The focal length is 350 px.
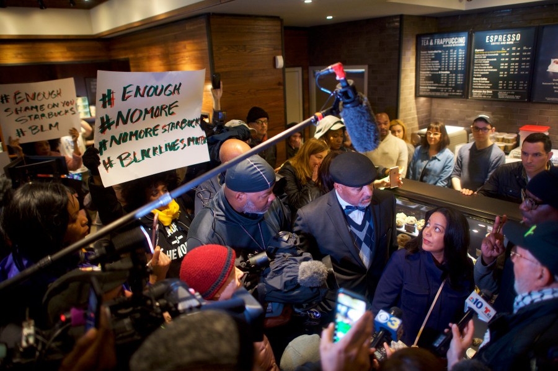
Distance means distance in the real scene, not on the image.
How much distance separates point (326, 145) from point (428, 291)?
78.0 inches

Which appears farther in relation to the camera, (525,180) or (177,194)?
(525,180)

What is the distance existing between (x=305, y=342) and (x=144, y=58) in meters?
5.97

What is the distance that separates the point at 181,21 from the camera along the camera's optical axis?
5.04 m

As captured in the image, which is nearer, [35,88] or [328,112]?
[328,112]

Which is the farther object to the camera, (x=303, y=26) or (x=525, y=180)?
(x=303, y=26)

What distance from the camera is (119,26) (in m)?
5.79

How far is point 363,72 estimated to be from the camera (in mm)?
6520

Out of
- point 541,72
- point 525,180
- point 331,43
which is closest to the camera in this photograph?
point 525,180

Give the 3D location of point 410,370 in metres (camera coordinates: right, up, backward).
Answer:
(0.39, -0.55, -1.03)

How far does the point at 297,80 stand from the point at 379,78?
1921 mm

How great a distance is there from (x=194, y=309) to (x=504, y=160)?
4219 millimetres

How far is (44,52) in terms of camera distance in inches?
250

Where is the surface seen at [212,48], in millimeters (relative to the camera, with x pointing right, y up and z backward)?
(-890, 1839, -4676)

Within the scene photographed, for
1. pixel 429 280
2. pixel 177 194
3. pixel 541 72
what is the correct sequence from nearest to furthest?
pixel 177 194
pixel 429 280
pixel 541 72

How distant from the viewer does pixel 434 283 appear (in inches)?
79.7

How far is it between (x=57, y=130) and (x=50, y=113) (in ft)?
0.72

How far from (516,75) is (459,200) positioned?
3758 millimetres

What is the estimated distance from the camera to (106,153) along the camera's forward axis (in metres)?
2.23

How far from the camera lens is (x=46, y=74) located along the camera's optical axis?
7.91 metres

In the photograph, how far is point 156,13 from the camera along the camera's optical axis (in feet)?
16.0

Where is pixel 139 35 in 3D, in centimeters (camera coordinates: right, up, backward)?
(-246, 264, -615)

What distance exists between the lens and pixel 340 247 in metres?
2.43
